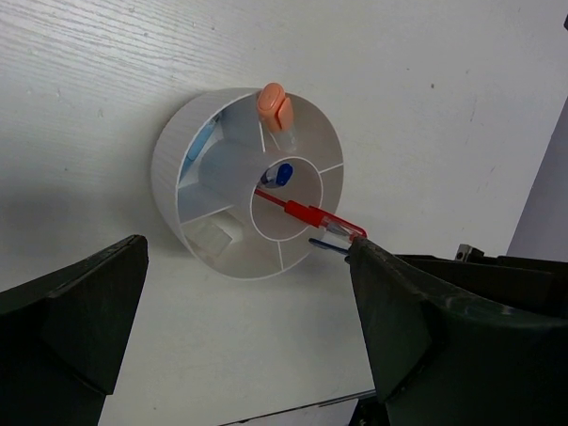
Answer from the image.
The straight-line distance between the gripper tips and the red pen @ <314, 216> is 5.0 in.
